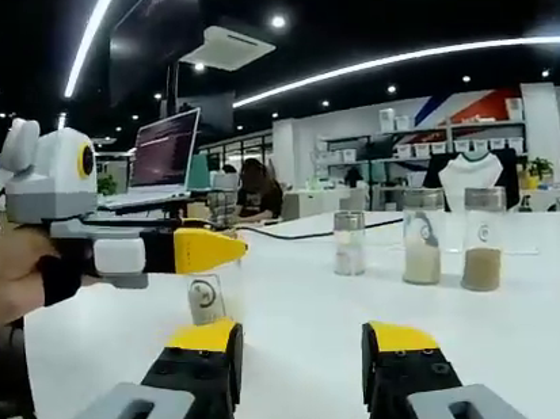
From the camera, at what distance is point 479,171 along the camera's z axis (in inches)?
38.40

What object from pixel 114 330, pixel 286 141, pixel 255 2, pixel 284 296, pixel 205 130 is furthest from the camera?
pixel 286 141

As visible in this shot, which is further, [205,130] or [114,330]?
[205,130]

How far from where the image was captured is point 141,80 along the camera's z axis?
2.544 feet

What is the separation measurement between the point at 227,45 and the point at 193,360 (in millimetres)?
3456

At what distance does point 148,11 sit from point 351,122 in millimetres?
5217

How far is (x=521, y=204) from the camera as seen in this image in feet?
6.432

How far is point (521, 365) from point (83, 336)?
0.379 metres

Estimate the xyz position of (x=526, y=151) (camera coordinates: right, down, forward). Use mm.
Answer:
(3921, -894, 3247)

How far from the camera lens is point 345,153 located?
5.397m

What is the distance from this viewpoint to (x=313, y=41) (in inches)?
135.44

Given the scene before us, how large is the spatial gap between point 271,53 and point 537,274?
13.858 ft

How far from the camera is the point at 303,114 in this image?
5.694 metres

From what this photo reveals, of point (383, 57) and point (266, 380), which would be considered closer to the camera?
point (266, 380)

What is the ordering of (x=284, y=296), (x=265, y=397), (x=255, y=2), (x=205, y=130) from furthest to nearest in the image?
(x=255, y=2), (x=205, y=130), (x=284, y=296), (x=265, y=397)

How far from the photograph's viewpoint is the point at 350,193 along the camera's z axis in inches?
159.04

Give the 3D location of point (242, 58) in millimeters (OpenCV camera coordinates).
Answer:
(-518, -1922, 3305)

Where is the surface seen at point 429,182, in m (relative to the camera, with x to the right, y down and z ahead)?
(0.682, -0.120, 1.185)

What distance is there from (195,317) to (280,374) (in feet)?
0.246

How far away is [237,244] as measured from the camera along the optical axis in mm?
184

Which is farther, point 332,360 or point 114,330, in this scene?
point 114,330

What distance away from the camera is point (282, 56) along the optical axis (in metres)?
3.870

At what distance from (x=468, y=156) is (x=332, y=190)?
9.377ft
